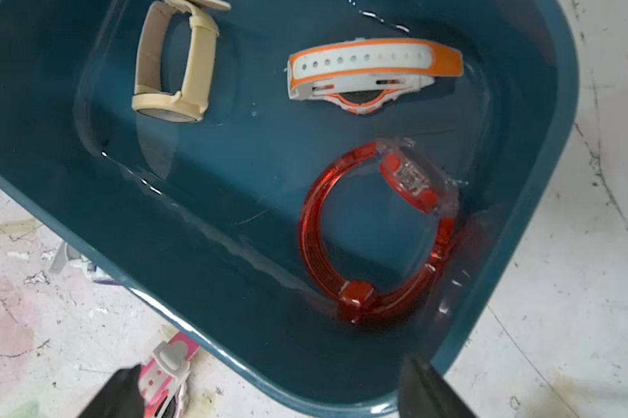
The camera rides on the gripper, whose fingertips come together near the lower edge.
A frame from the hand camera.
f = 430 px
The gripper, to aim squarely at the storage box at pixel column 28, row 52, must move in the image up.
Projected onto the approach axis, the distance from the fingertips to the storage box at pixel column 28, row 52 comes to 16.3 centimetres.
